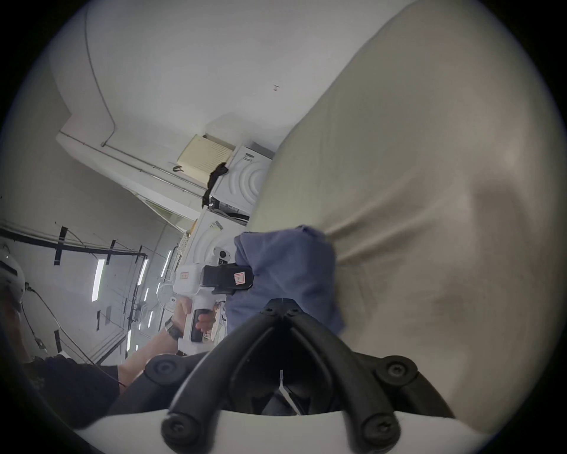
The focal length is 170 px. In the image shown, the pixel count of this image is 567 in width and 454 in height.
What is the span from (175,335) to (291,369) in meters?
0.347

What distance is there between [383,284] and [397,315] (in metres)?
0.028

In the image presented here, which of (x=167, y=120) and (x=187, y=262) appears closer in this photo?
(x=187, y=262)

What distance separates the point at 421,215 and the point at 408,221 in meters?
0.012

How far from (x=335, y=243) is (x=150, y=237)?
233.68 inches

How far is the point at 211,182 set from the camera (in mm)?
1269

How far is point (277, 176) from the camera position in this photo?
0.777 metres

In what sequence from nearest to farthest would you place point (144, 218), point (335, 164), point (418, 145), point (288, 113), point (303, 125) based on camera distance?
1. point (418, 145)
2. point (335, 164)
3. point (303, 125)
4. point (288, 113)
5. point (144, 218)

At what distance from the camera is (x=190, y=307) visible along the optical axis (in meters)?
0.286

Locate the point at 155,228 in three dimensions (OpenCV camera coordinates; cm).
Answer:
(-407.5, 2.7, 434.7)

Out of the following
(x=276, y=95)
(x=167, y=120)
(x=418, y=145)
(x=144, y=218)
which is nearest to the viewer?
(x=418, y=145)

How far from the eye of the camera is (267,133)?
4.237ft

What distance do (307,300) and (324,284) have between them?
0.022 metres

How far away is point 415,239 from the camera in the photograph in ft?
0.320

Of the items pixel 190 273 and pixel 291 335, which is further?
pixel 190 273

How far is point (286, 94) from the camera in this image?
0.891 meters

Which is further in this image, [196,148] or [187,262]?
[196,148]

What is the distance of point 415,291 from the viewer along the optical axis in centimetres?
8.2

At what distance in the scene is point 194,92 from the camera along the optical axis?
0.973 metres

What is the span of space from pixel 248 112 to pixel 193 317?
4.547ft

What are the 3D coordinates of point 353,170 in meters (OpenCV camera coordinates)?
(0.095, -0.076, 0.205)

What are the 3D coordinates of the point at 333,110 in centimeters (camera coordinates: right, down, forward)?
(14.2, -33.0, 38.6)

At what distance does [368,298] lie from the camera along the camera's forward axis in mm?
116
